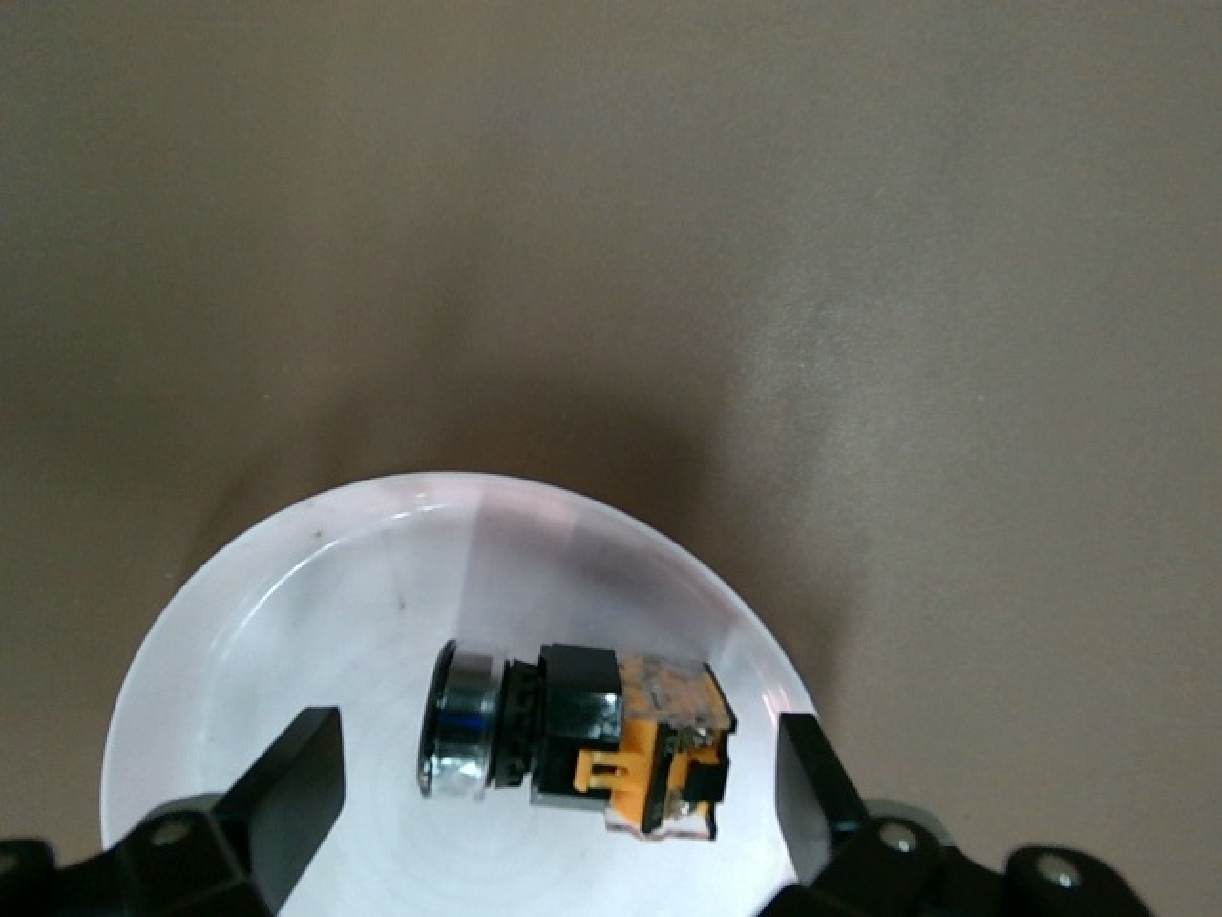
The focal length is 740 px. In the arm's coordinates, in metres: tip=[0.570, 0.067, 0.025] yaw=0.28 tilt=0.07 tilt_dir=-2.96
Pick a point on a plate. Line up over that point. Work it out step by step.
Plate: pixel (333, 602)
Going straight down, the gripper lands at: (567, 730)
Error right in the picture ≈ -0.065 m
Error up in the picture ≈ 0.021 m
Picture right, in the arm's axes = (cos(yaw), sin(yaw)) = (cos(0.28), sin(0.28)) = (0.961, 0.276)
Picture up, in the arm's axes = (-sin(yaw), cos(yaw)) = (-0.276, 0.961)
Move = error right * picture right + error up * picture up = -0.065 * (0.961, 0.276) + 0.021 * (-0.276, 0.961) = (-0.068, 0.002) m
Goal = tip + move = (0.570, 0.067) + (-0.068, 0.002) = (0.502, 0.069) m
Length of the move = sqrt((-0.068)^2 + 0.002^2) = 0.068 m
Lined up already (within 0.02 m)? 0.068 >= 0.02, so no
